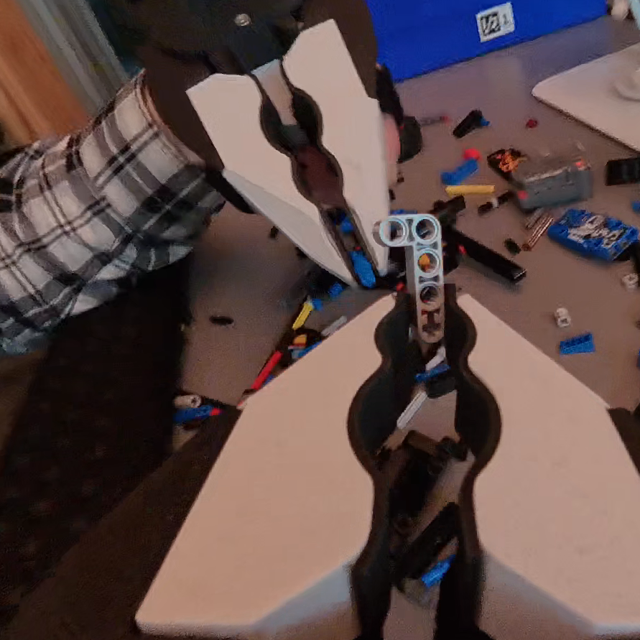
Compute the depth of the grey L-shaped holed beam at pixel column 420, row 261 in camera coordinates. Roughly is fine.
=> 137 mm.
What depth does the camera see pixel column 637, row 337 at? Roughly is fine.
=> 254 mm.
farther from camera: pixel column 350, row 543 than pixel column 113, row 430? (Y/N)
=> N.
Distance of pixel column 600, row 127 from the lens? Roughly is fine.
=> 430 mm.
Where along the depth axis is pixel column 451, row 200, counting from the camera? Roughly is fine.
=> 391 mm.
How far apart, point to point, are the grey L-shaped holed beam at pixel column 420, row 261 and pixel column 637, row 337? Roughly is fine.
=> 175 mm.
